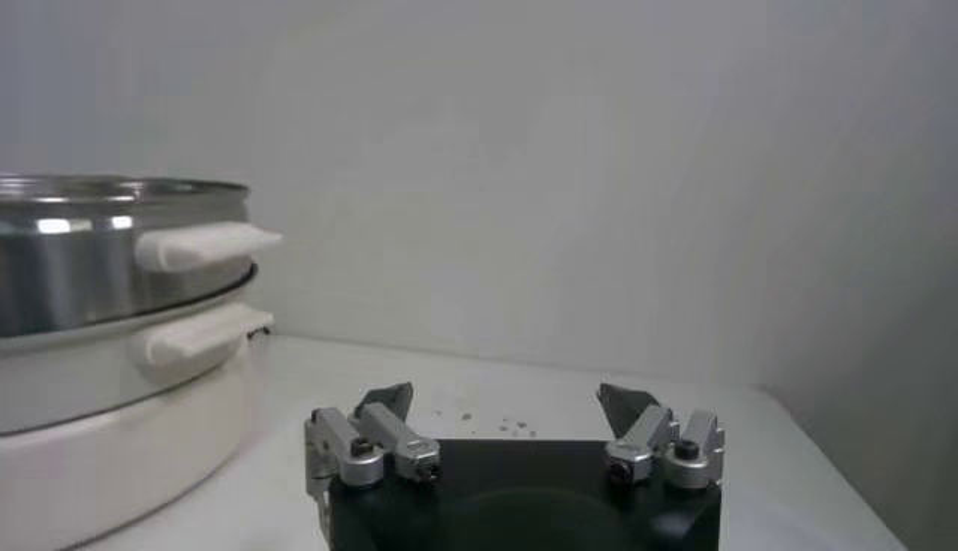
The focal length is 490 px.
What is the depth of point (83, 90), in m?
0.687
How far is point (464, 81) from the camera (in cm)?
57.7
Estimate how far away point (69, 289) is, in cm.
27.2
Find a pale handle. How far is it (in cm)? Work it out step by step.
Position in the image: (181, 249)
Edges: (135, 255), (282, 236)
Size in pixels = √((282 - 135)² + (255 - 236)²) = 148 px
Real size ≈ 9.6 cm
Depth = focal length × real size / size in pixels = 490 × 9.6 / 148 = 31.8 cm
